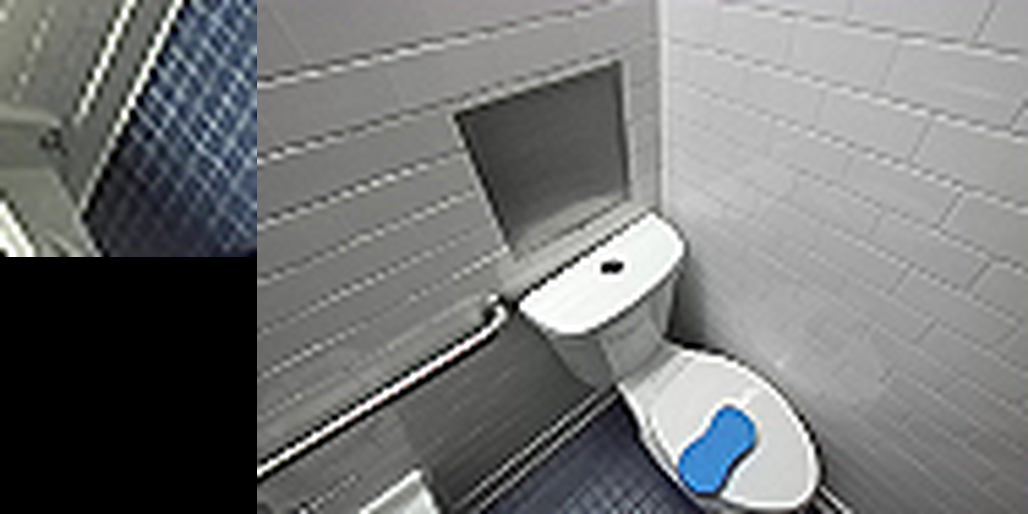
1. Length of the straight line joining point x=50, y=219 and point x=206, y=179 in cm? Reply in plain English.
Best guess: 29.9 centimeters.
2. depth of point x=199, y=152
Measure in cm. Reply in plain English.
It's roughly 112.8 centimeters from the lens.
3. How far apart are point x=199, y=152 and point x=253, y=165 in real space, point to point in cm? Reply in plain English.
Approximately 13.4 centimeters.
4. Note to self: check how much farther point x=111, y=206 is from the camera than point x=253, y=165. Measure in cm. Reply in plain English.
About 32.3 centimeters further away.
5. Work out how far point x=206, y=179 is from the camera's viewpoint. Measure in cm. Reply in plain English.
Roughly 111.3 centimeters.
